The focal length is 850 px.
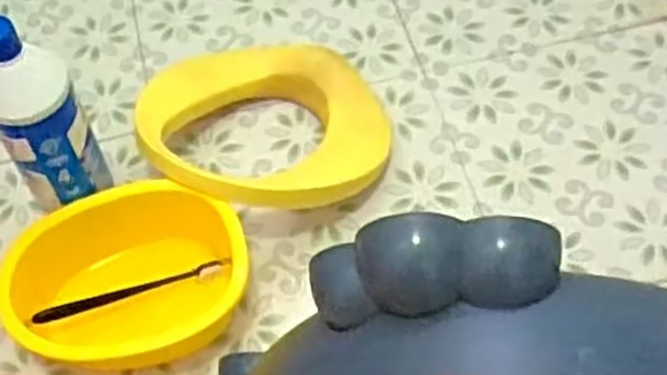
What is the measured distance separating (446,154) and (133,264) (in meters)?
0.34

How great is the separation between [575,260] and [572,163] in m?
0.11

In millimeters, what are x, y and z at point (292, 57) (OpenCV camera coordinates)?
(-44, -136, 893)

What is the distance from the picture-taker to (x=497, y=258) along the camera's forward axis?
387 mm

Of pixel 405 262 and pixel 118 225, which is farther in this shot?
pixel 118 225

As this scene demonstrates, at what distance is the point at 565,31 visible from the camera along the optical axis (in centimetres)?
98.9

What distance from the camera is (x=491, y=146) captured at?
2.964 ft

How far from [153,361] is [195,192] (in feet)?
0.53

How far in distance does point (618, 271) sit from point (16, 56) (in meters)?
0.58

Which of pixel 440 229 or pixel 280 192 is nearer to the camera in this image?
pixel 440 229

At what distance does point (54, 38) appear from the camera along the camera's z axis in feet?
3.22

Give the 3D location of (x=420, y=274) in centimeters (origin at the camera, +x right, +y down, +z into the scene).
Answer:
(3.9, 4.0, 38.7)

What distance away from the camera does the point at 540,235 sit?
395 mm

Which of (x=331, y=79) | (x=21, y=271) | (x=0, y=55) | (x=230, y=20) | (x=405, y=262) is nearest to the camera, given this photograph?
(x=405, y=262)

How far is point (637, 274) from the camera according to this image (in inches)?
32.60

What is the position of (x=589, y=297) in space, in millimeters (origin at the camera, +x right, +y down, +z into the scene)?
(116, 50, 393)

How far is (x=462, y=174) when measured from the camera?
87.3cm

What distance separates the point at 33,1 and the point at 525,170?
0.61 m

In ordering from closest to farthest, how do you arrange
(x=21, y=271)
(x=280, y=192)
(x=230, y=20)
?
1. (x=21, y=271)
2. (x=280, y=192)
3. (x=230, y=20)

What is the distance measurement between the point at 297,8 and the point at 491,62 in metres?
0.23

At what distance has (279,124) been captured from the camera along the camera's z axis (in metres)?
0.92

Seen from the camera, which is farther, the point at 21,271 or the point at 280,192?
the point at 280,192

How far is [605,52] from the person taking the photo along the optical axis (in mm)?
970
